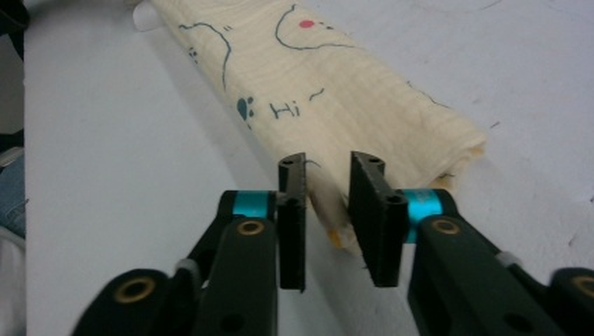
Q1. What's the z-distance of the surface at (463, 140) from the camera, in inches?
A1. It's 3.9 in away.

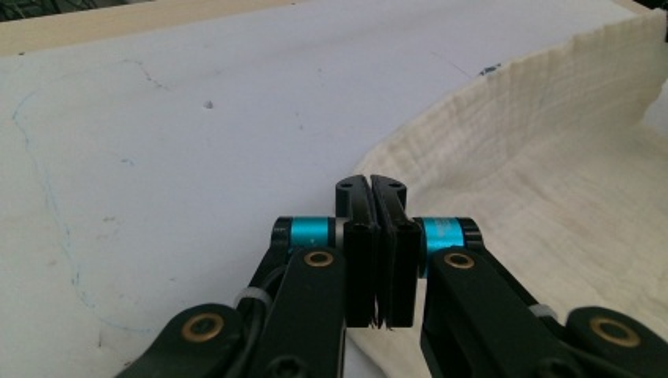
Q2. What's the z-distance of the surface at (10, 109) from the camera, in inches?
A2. It's 7.4 in away.

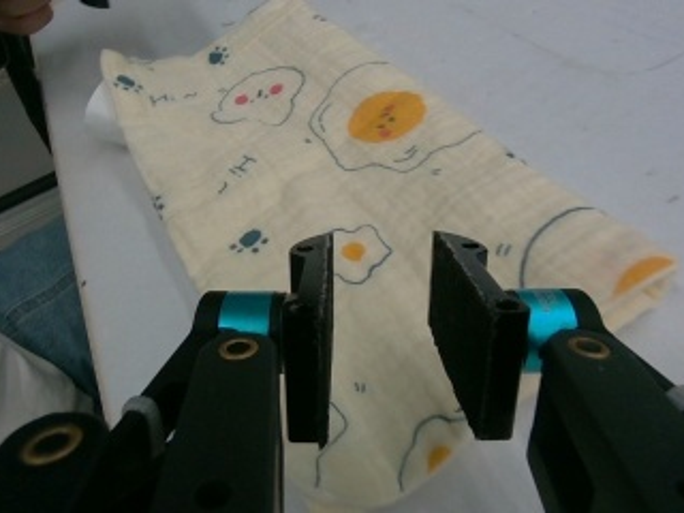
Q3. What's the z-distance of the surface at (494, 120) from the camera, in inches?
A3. It's 8.6 in away.

